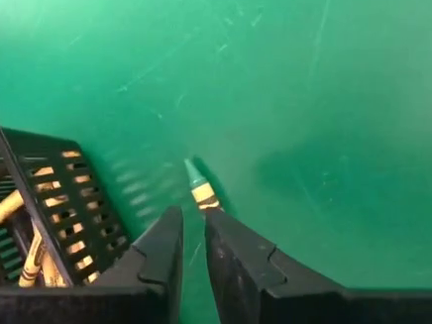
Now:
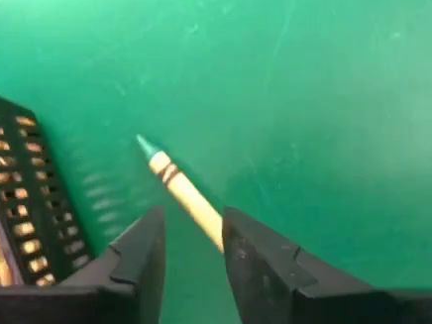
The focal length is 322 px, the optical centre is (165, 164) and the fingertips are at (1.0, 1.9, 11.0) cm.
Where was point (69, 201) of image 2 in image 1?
[121, 224]
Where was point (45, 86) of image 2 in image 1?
[85, 116]
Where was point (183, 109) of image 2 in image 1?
[220, 128]
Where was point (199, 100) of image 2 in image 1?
[236, 118]
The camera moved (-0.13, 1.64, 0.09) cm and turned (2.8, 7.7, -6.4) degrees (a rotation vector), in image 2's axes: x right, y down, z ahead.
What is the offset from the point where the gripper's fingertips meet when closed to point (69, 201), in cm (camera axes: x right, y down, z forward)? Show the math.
Same point in image 1: (121, 224)
Lens distortion: small
With the camera's turn undone = (121, 224) rotated by (-2.8, -7.7, 6.4) degrees = (68, 234)
Shift in y = 234 - 201 = 33 px
Pixels from centre = 234 - 164 = 70 px
Depth = (focal length * move down - pixels from centre * move ahead) / shift = (322 * 1.64 - 70 * 0.09) / 33 = (528.08 - 6.3) / 33 = 521.78 / 33 = 15.8 cm
Right of the camera = (x - centre x) * depth / focal length = (69 - 165) * 15.8 / 322 = -4.7 cm
Down from the camera = (y - centre y) * depth / focal length = (201 - 164) * 15.8 / 322 = 1.8 cm
From the fingertips = (right, down, depth) - fingertips = (-4.7, 1.8, 15.8) - (1.0, 1.9, 11.0) = (-5.7, -0.1, 4.8) cm
Would the fingertips close on that exact spot? no
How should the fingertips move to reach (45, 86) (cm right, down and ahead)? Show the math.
Same point in image 1: (85, 116)
Lens distortion: small
With the camera's turn undone = (85, 116) rotated by (-2.8, -7.7, 6.4) degrees = (43, 119)
Shift in y = 119 - 86 = 33 px
Pixels from centre = 119 - 164 = -45 px
Depth = (focal length * move down - pixels from centre * move ahead) / shift = (322 * 1.64 - (-45) * 0.09) / 33 = (528.08 - (-4.05)) / 33 = 532.13 / 33 = 16.1 cm
Right of the camera = (x - centre x) * depth / focal length = (45 - 165) * 16.1 / 322 = -6.0 cm
Down from the camera = (y - centre y) * depth / focal length = (86 - 164) * 16.1 / 322 = -3.9 cm
From the fingertips = (right, down, depth) - fingertips = (-6.0, -3.9, 16.1) - (1.0, 1.9, 11.0) = (-7.0, -5.8, 5.1) cm
Would the fingertips close on that exact spot? no
